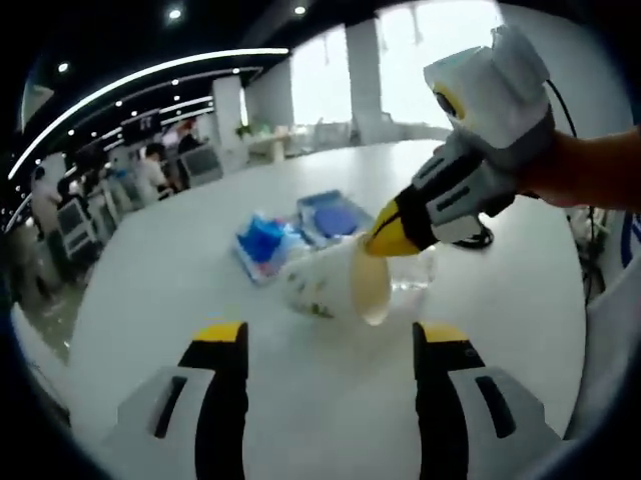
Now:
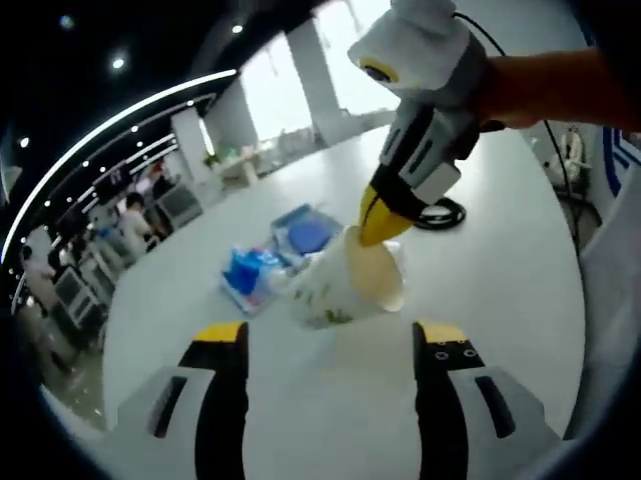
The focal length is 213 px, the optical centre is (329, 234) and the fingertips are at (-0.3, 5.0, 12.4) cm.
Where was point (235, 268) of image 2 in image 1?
[253, 234]
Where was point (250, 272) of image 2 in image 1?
[271, 240]
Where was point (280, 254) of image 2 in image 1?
[303, 231]
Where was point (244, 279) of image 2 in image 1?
[262, 246]
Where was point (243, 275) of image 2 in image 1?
[262, 242]
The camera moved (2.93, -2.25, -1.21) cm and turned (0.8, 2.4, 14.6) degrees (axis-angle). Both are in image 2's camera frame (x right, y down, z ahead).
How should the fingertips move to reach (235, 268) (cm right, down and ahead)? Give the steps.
In image 1: (253, 234)
Lens distortion: too large to triangulate
Depth ≈ 33.5 cm
Right of the camera ≈ -15.9 cm
Down from the camera ≈ 5.9 cm
From the fingertips = (right, down, depth) - fingertips = (-15.9, 5.9, 33.5) - (-0.3, 5.0, 12.4) = (-15.6, 0.9, 21.1) cm
Is that point where the fingertips would close? no
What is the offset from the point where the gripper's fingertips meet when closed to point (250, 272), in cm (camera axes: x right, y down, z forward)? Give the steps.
In image 1: (271, 240)
Lens distortion: too large to triangulate
Depth ≈ 30.1 cm
Right of the camera ≈ -11.8 cm
Down from the camera ≈ 5.8 cm
From the fingertips = (right, down, depth) - fingertips = (-11.8, 5.8, 30.1) - (-0.3, 5.0, 12.4) = (-11.5, 0.8, 17.7) cm
Is that point where the fingertips would close? no
